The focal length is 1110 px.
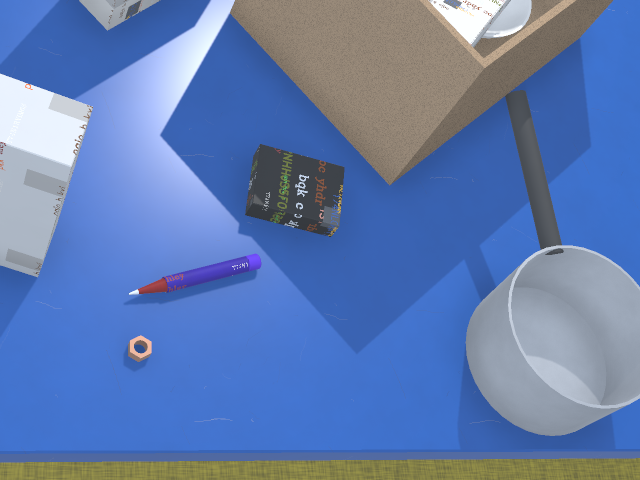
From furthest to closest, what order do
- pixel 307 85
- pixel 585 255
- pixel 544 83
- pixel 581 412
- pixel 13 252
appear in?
pixel 544 83 > pixel 307 85 > pixel 585 255 > pixel 581 412 > pixel 13 252

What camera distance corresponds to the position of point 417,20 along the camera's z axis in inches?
40.43

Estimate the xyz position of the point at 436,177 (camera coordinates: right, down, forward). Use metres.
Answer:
(0.127, -0.068, 1.211)

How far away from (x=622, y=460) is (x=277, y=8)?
48.62 inches

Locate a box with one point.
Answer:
[295, 191]

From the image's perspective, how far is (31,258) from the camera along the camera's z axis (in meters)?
0.97

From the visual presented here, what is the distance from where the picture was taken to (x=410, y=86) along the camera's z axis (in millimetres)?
1080

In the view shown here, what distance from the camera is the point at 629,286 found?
44.09 inches

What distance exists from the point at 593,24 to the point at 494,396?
0.56 meters

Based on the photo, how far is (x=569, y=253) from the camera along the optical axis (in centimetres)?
111.6

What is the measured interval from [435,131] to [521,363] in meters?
0.24

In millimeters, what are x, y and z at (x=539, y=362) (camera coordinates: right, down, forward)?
(227, 126, 1143)

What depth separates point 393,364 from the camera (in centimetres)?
108.7

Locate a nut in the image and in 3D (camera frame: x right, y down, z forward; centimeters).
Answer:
(139, 355), at (-16.1, 10.3, 99.0)

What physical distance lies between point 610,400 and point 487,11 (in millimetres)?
442

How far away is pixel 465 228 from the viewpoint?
1.19 meters

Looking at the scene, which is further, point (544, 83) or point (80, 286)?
point (544, 83)

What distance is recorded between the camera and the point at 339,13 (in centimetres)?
109.4
